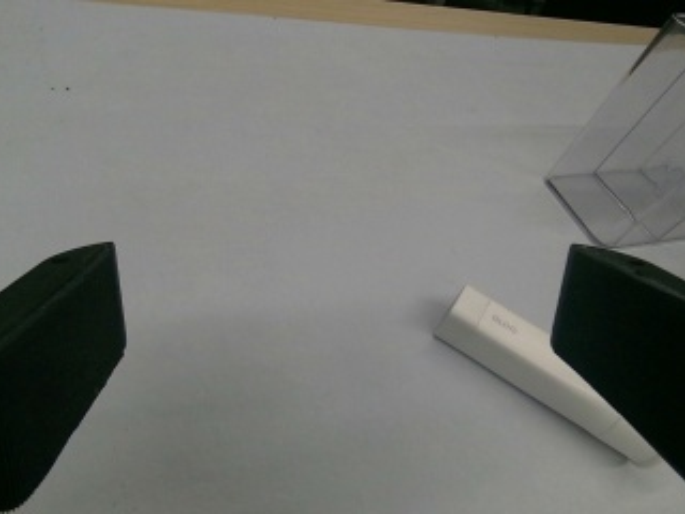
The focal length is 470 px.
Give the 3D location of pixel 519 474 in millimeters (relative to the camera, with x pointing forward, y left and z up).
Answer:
(178, -66, -81)

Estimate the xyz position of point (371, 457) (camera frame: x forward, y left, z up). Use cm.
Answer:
(16.8, -1.0, -7.2)

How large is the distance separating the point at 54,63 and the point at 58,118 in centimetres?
5.3

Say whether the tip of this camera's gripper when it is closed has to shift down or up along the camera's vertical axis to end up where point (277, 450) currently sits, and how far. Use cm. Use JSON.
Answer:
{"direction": "down", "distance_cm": 6.5}

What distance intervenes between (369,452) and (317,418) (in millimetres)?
22

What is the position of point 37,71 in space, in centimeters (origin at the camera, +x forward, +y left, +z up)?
(24.9, 17.3, 10.5)

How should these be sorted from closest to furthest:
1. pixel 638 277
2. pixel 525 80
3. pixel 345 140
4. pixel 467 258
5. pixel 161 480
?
pixel 638 277, pixel 161 480, pixel 467 258, pixel 345 140, pixel 525 80

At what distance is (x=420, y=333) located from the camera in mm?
206

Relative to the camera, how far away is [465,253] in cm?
24.3

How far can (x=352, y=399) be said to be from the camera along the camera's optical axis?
0.587 ft

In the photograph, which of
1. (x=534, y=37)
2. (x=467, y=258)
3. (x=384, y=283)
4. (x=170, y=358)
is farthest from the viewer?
(x=534, y=37)

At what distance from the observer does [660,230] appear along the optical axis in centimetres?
27.4

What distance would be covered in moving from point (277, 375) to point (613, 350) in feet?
0.395

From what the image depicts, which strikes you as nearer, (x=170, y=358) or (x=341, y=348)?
(x=170, y=358)

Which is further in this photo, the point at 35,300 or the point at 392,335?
the point at 392,335

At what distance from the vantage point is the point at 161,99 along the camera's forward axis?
10.26 inches

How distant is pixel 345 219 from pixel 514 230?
0.097m

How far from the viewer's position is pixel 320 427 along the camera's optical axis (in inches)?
6.65

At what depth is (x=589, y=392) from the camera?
183 mm

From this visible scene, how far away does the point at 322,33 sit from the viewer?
0.354 m

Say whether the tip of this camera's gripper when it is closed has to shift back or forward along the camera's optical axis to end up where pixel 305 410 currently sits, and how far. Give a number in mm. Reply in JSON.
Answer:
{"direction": "forward", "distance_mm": 60}

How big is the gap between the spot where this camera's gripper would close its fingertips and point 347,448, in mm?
87

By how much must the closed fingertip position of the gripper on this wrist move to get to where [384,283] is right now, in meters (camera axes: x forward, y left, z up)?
(0.106, -0.017, -0.010)

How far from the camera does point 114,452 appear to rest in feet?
0.478

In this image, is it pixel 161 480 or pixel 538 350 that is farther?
pixel 538 350

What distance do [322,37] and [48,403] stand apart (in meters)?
0.342

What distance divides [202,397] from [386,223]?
126 mm
